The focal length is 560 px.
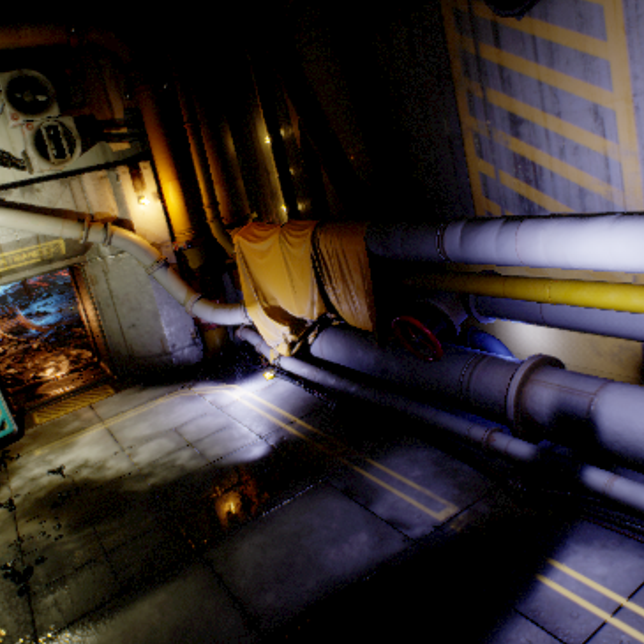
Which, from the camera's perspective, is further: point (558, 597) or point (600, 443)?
point (600, 443)

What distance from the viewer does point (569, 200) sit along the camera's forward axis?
6085mm

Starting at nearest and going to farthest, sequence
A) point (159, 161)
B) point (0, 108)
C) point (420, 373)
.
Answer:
point (420, 373) < point (0, 108) < point (159, 161)

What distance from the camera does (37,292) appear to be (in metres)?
25.6

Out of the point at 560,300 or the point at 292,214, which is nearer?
the point at 560,300

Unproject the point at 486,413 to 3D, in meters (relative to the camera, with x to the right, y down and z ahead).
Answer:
(1.80, 0.98, 6.47)

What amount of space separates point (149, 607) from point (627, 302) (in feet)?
15.9

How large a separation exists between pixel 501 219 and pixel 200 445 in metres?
4.92

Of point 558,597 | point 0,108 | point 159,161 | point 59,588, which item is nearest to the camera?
point 558,597

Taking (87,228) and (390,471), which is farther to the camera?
(87,228)

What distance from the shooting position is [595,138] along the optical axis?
18.4ft

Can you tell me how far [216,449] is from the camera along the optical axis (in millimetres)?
7648

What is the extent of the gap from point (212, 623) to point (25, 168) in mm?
8174

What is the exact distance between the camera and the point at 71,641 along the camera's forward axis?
4928mm

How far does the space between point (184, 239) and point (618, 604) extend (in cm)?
872

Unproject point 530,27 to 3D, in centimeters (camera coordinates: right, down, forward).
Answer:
(215, -307, 569)

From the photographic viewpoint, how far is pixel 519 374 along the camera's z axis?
5969mm

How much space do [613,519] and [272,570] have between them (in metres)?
2.89

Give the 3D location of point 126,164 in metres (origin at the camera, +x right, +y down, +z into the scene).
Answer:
(-3.63, -2.93, 10.02)

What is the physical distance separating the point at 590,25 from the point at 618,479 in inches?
161

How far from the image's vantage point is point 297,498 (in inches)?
244

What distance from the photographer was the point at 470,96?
660cm

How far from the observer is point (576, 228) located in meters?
4.85
